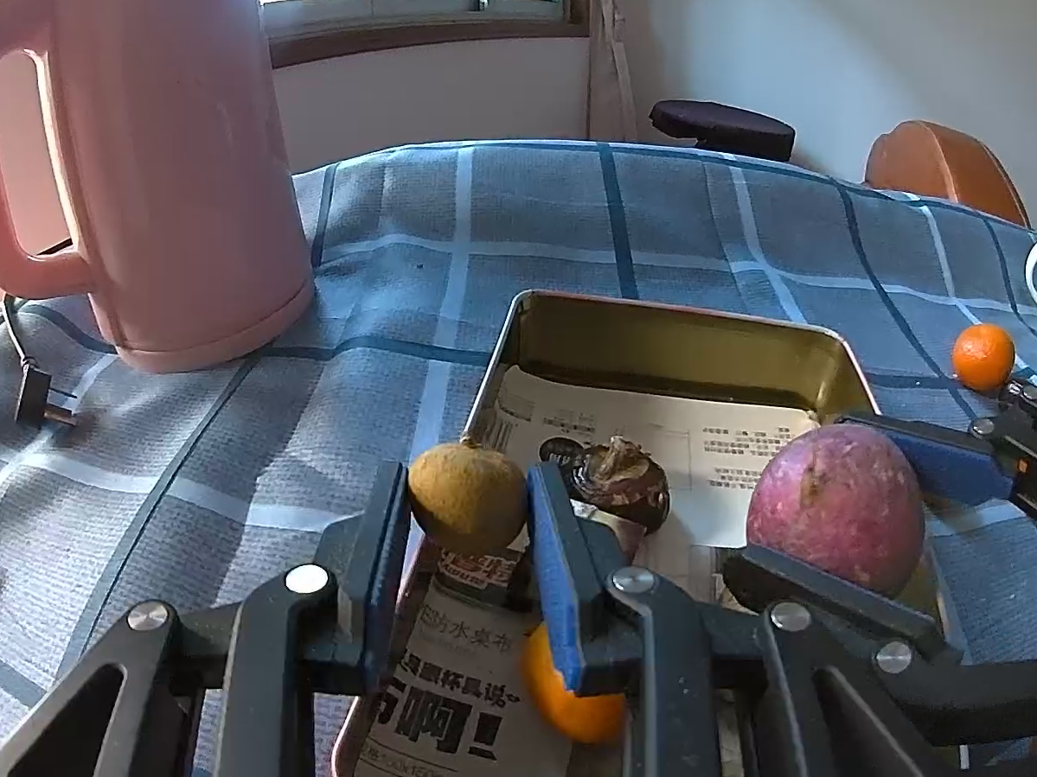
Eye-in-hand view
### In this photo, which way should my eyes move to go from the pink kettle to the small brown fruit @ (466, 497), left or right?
right

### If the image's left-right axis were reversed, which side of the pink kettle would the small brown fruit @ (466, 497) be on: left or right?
left

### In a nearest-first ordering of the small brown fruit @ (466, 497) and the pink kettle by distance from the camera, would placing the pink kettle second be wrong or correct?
correct

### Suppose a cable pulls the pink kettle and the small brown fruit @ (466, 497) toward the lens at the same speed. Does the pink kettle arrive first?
no

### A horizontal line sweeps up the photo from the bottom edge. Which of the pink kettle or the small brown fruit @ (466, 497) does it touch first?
the small brown fruit

